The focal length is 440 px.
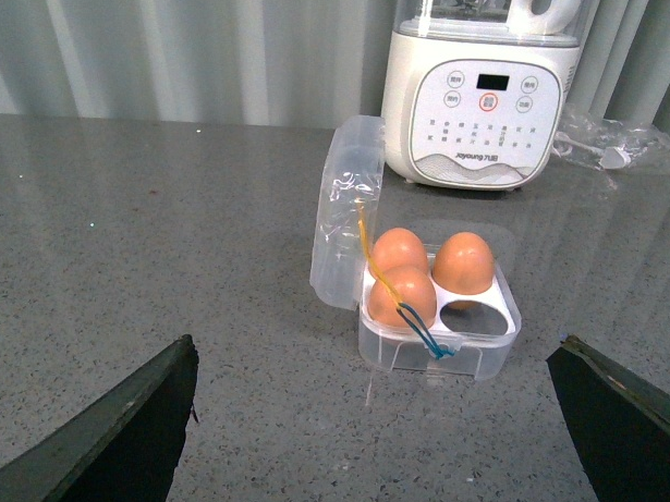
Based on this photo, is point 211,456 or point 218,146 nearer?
point 211,456

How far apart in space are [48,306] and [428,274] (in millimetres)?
273

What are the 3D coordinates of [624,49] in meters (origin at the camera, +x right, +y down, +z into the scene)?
(0.433, -0.301, 0.650)

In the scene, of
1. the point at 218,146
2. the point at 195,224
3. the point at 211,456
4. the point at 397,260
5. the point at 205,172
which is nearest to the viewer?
the point at 211,456

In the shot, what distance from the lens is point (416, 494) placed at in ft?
0.672

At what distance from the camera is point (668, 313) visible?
342 mm

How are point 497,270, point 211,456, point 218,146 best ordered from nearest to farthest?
point 211,456 < point 497,270 < point 218,146

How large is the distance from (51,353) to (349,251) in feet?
0.666

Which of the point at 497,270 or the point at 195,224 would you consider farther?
the point at 195,224

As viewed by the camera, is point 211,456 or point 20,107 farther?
point 20,107

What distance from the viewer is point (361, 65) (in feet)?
2.272

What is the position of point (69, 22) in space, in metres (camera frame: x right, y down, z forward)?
(-0.401, -0.346, 0.658)

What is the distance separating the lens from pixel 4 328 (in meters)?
0.291

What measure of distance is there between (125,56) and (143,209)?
373mm

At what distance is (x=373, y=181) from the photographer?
204 millimetres

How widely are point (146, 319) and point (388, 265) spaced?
173mm

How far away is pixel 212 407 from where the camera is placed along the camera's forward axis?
242 millimetres

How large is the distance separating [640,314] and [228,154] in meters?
0.514

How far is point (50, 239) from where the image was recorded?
0.394 metres

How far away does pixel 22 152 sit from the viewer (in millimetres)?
582

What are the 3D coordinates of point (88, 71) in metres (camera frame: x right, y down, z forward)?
(-0.393, -0.287, 0.694)

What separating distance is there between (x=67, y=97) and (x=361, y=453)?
761mm

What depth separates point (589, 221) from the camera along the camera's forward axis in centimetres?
48.2
